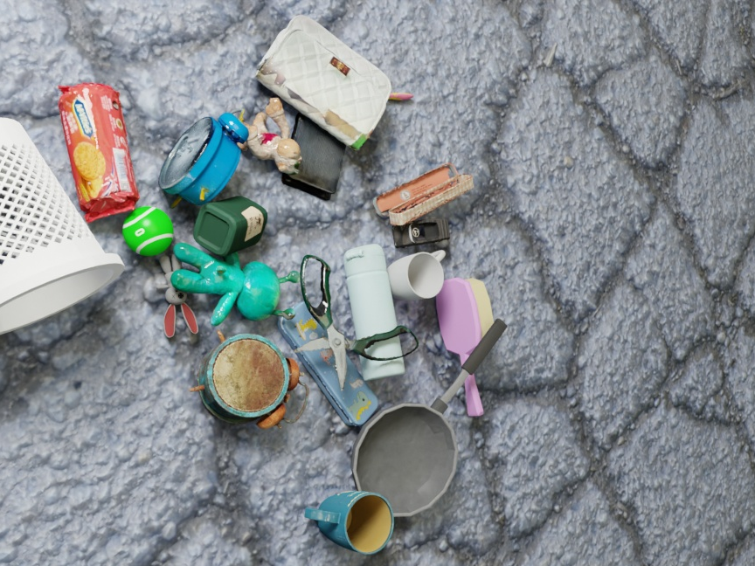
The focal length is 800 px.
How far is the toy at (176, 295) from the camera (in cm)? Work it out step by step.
Edges: (159, 258), (174, 334)
Actual span ≈ 10.6 cm
Apparent span = sqrt((174 - 159)^2 + (334 - 258)^2) = 77 px
Distance = focal length * actual span / apparent span = 800 * 10.6 / 77 = 110.1 cm
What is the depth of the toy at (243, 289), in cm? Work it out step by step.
Edges: (173, 252), (299, 279)
Actual span ≈ 17.9 cm
Apparent span = sqrt((299 - 173)^2 + (279 - 252)^2) = 129 px
Distance = focal length * actual span / apparent span = 800 * 17.9 / 129 = 111.0 cm
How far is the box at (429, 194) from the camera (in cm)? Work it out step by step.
Edges: (381, 216), (468, 174)
Actual span ≈ 16.0 cm
Apparent span = sqrt((468 - 381)^2 + (216 - 174)^2) = 97 px
Distance = focal length * actual span / apparent span = 800 * 16.0 / 97 = 132.0 cm
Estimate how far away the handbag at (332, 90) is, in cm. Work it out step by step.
Edges: (273, 41), (381, 118)
Actual span ≈ 20.1 cm
Apparent span = sqrt((381 - 273)^2 + (118 - 41)^2) = 133 px
Distance = focal length * actual span / apparent span = 800 * 20.1 / 133 = 120.9 cm
